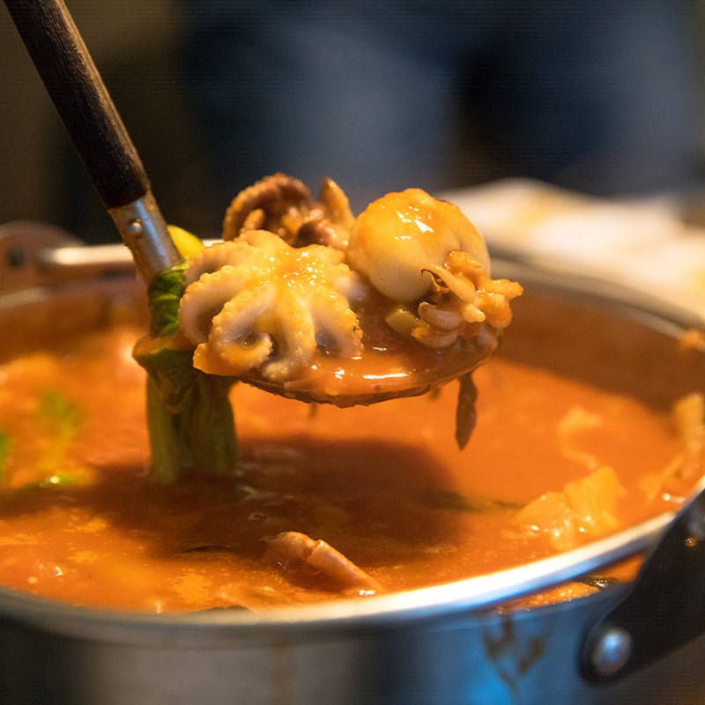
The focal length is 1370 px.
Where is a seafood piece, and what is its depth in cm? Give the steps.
Pixel: (267, 306)
Edges: (179, 309), (362, 293)
Apparent span = √((362 − 179)² + (309 − 293)²) = 184 px
True span ≈ 5.1 cm
Distance from the camera = focal length × true span / apparent span = 1370 × 5.1 / 184 = 38.0 cm
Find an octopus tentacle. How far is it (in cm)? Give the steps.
Pixel: (293, 335)
Edges: (285, 379), (300, 285)
Apparent span = √((300 − 285)² + (379 − 285)²) = 95 px
True span ≈ 2.6 cm
Distance from the camera = focal length × true span / apparent span = 1370 × 2.6 / 95 = 37.5 cm
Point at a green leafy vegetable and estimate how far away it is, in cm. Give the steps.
Pixel: (181, 393)
Edges: (157, 275), (201, 471)
Apparent span = √((201 − 157)² + (471 − 275)²) = 201 px
True span ≈ 6.2 cm
Distance from the camera = focal length × true span / apparent span = 1370 × 6.2 / 201 = 42.3 cm
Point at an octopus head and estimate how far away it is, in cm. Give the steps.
Pixel: (411, 241)
Edges: (347, 254), (476, 229)
Apparent span = √((476 − 347)² + (254 − 229)²) = 131 px
True span ≈ 3.7 cm
Distance from the camera = focal length × true span / apparent span = 1370 × 3.7 / 131 = 38.7 cm
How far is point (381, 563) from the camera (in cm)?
39.7
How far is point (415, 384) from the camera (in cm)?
38.4
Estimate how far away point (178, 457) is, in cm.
44.1
